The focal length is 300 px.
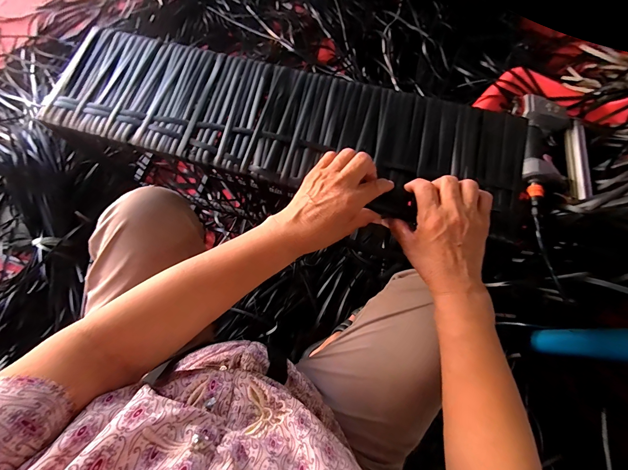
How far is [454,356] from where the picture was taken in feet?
1.04

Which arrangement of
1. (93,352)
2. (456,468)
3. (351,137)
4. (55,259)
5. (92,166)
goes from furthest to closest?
(92,166), (55,259), (351,137), (456,468), (93,352)

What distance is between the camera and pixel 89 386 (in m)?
0.25

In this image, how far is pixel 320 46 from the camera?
3.687 ft

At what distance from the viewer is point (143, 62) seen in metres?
0.47

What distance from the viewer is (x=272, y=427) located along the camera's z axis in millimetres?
266

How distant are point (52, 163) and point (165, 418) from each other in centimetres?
102.6

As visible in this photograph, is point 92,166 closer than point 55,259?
No

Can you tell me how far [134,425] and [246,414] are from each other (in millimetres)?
99

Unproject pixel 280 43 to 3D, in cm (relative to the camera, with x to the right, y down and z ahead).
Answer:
(-12.4, -71.1, 110.9)

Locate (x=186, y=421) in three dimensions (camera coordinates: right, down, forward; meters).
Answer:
(-0.097, 0.143, 0.229)

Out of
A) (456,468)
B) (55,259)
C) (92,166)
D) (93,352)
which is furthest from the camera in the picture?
(92,166)

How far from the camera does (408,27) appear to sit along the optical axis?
1100 mm

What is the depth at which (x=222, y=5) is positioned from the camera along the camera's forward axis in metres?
1.17

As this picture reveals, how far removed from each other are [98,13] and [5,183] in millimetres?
781

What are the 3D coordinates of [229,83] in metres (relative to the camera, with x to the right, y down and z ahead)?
(-0.127, -0.228, 0.449)

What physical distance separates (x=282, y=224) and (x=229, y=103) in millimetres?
219

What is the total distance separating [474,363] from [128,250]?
17.47 inches

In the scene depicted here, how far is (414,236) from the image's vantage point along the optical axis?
352mm

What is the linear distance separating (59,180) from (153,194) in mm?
714

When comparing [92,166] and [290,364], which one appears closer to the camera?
[290,364]

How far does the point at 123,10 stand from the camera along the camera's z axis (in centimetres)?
118.3

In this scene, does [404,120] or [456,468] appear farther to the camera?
[404,120]
